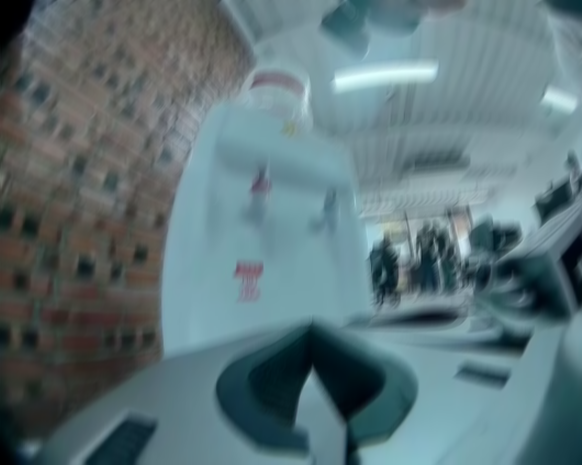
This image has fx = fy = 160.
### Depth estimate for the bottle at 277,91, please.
0.342 meters

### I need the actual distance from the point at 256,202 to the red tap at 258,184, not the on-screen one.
0.020 meters

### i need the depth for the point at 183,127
0.559 meters

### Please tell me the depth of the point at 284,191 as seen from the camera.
0.255 meters

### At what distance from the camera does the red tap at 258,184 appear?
0.181 meters

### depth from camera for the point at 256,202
0.179 meters

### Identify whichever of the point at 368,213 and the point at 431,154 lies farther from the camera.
the point at 368,213

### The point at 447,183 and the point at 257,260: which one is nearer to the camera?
the point at 257,260

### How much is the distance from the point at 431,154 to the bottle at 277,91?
3.938 meters

